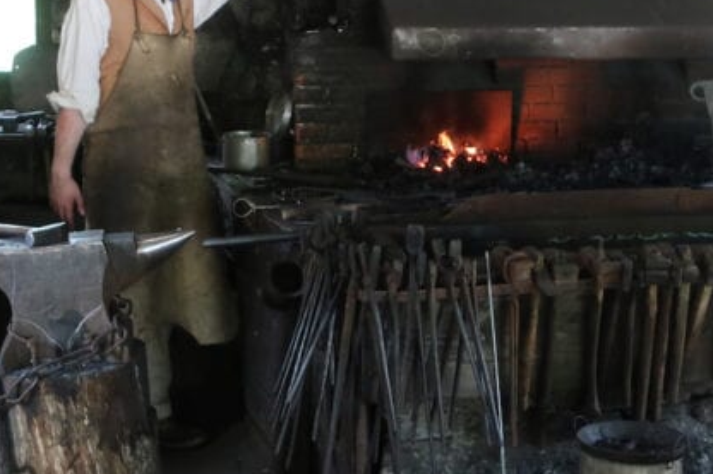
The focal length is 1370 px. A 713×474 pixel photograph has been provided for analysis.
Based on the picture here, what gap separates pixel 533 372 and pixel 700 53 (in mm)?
1594

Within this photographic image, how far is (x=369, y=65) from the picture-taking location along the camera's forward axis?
17.3ft

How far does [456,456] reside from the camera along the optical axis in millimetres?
3901

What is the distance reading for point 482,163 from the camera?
17.4ft

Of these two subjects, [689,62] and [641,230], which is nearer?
[641,230]

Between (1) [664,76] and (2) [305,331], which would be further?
(1) [664,76]

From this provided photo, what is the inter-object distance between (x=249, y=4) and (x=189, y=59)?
1314 millimetres

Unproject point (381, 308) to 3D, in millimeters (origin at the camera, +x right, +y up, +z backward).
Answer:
(67, -188, -3672)

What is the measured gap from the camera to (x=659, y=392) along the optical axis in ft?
12.7

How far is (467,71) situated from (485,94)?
13 cm

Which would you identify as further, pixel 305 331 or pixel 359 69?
pixel 359 69

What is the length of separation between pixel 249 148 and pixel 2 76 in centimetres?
152

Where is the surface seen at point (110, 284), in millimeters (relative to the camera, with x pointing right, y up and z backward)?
(-673, -128, -3795)

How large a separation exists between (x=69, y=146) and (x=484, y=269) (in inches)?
61.4

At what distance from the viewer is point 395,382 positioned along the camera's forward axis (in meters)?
3.68

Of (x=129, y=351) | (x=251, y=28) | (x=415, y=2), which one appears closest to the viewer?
(x=129, y=351)

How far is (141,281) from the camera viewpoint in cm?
485

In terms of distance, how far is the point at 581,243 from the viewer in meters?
4.07

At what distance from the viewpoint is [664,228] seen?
425 centimetres

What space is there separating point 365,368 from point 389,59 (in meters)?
1.76

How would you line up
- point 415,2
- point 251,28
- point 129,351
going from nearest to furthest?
1. point 129,351
2. point 415,2
3. point 251,28

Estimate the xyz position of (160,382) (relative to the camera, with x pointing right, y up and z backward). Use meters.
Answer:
(-0.70, -0.51, -4.97)

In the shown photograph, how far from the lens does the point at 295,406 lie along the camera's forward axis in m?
4.02
